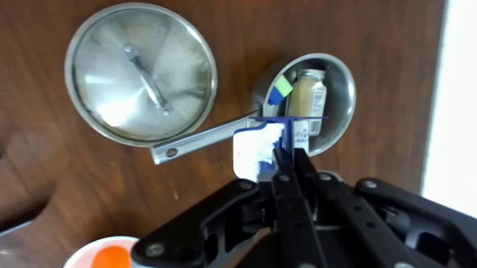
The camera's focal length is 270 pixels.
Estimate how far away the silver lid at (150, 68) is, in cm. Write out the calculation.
Physical size ≈ 19.3 cm
Edge pixels: (70, 97), (209, 48)
Size in pixels = √((209 - 70)² + (97 - 48)²) = 147 px
Depth = focal length · physical size / size in pixels = 270 · 19.3 / 147 = 35.4 cm
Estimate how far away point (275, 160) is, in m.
0.152
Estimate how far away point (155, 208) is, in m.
0.452
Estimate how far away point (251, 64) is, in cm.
42.7
